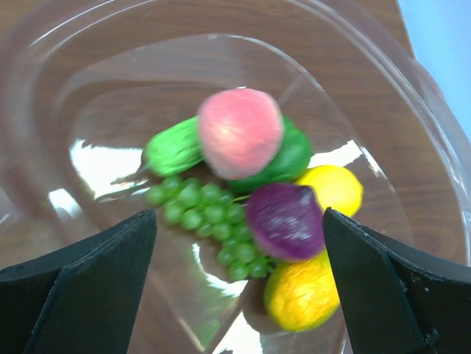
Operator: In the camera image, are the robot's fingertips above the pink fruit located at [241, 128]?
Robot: no
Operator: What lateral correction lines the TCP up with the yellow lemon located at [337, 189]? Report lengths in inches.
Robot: 3.8 in right
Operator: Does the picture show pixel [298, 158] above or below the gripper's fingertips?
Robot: above
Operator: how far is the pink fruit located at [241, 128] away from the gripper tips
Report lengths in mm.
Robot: 94 mm
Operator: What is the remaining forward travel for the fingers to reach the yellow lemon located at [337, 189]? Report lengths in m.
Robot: 0.095 m
